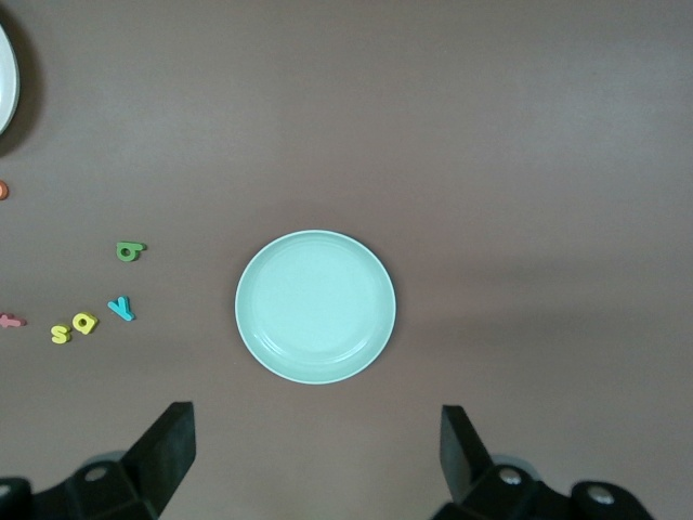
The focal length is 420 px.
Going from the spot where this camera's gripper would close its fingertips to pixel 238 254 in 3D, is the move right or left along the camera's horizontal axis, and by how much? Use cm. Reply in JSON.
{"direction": "left", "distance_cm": 12.9}

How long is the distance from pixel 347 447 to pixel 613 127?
1.769ft

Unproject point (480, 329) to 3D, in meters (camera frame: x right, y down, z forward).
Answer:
(0.173, 0.090, 0.552)

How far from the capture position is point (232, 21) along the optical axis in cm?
47.9

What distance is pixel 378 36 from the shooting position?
1.585 ft

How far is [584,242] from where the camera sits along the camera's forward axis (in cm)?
53.1

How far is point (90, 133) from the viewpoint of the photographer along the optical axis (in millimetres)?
501

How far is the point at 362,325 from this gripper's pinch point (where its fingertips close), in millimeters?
381

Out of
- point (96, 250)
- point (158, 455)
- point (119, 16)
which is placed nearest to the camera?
point (158, 455)

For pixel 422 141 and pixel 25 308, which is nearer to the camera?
pixel 422 141

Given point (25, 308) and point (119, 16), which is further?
point (25, 308)

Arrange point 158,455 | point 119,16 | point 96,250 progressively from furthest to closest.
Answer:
point 96,250 → point 119,16 → point 158,455

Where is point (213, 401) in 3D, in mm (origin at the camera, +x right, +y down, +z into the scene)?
(-184, 190, 568)

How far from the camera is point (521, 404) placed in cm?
57.2

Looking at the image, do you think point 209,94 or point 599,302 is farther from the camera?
point 599,302

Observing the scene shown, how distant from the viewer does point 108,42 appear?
48.2 centimetres

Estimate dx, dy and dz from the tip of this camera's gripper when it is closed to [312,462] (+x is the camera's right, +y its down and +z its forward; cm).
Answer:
(-4.1, 22.2, 42.3)

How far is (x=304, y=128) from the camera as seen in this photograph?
1.646ft

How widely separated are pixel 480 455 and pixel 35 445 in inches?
27.28

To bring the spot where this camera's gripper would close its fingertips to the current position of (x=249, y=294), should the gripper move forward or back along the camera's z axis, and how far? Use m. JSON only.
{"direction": "forward", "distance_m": 0.361}

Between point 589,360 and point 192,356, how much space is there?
0.53 m

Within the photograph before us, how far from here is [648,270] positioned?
0.54 meters

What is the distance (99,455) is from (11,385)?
150 mm

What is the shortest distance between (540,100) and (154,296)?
53.8 centimetres

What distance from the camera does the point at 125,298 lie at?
536mm

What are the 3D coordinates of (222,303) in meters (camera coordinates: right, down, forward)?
(-0.164, 0.055, 0.542)

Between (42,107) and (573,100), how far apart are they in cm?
63.5
